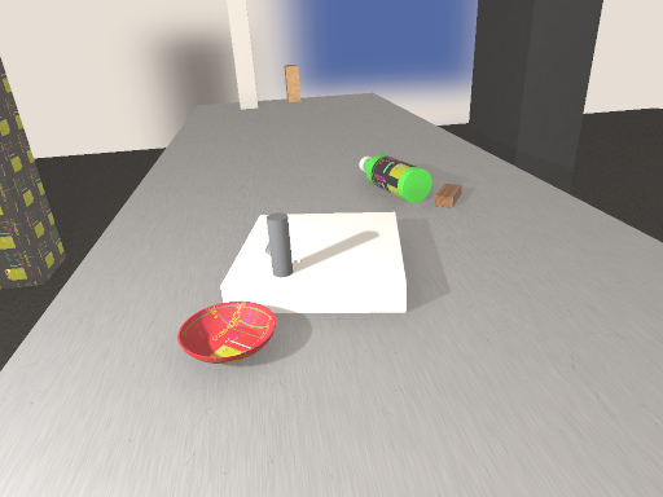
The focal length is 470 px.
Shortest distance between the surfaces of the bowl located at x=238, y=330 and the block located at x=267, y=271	0.6 in
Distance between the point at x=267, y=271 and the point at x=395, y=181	13.4 in
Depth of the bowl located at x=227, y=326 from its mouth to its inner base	0.7 in
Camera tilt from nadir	65 deg
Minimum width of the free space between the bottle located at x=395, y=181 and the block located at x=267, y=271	4.5 in
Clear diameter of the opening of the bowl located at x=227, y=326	3.4 in
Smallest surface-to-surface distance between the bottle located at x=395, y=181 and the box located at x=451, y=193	0.5 in
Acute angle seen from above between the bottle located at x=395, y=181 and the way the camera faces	25 deg
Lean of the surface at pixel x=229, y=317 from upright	47 deg
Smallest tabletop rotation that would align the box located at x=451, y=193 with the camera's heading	27 deg
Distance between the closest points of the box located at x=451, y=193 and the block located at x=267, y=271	5.1 in
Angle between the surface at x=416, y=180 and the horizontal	90 deg
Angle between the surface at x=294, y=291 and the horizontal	87 deg
